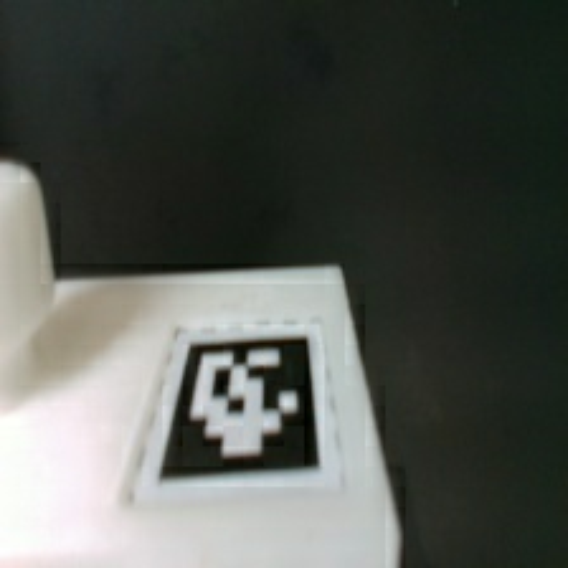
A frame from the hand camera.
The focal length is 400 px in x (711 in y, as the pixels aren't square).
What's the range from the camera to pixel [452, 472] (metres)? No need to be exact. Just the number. 0.16
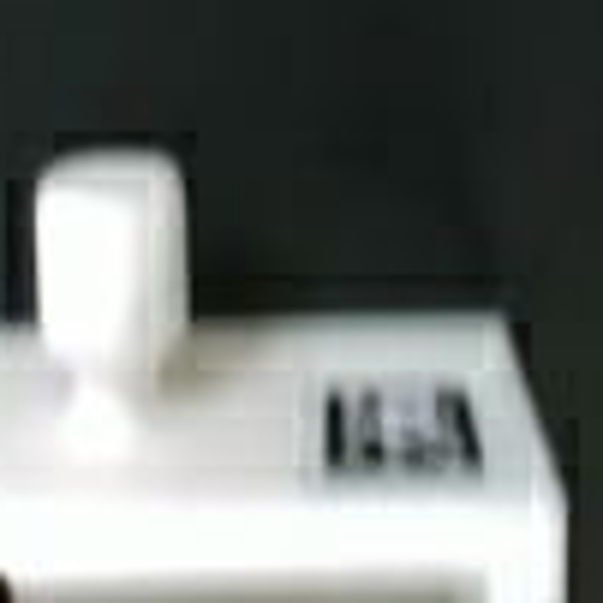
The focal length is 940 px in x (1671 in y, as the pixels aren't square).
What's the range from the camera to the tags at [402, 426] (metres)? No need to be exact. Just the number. 0.13
